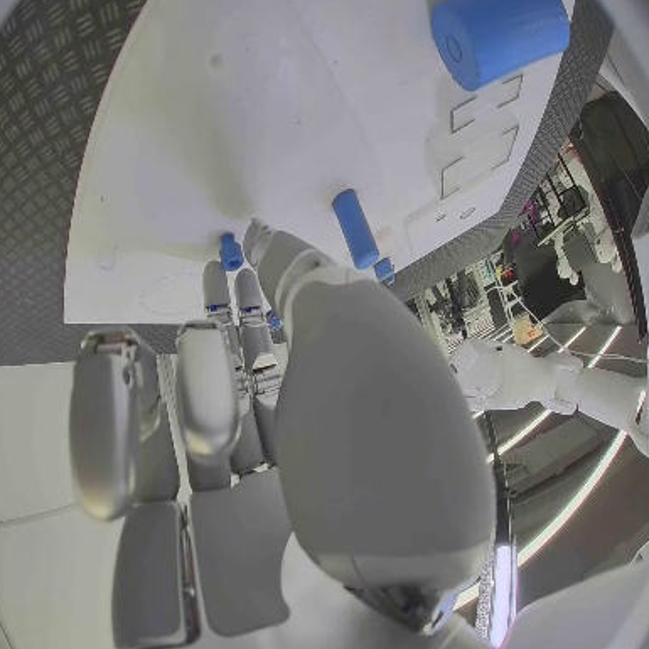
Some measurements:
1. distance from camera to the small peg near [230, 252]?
It's roughly 11.8 cm from the lens.
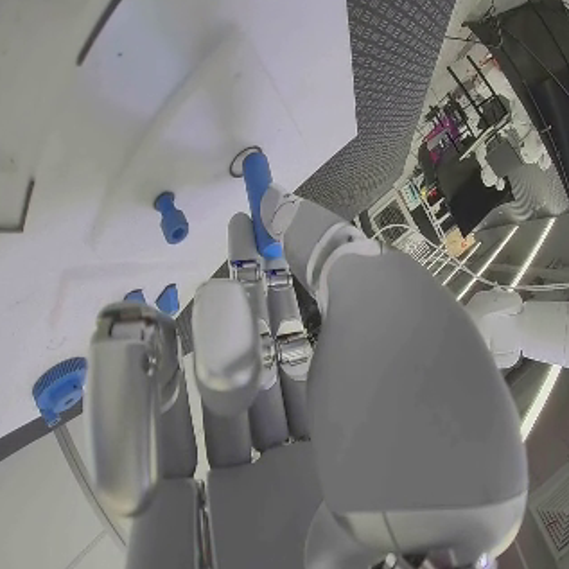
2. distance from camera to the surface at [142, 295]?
It's roughly 17.3 cm from the lens.
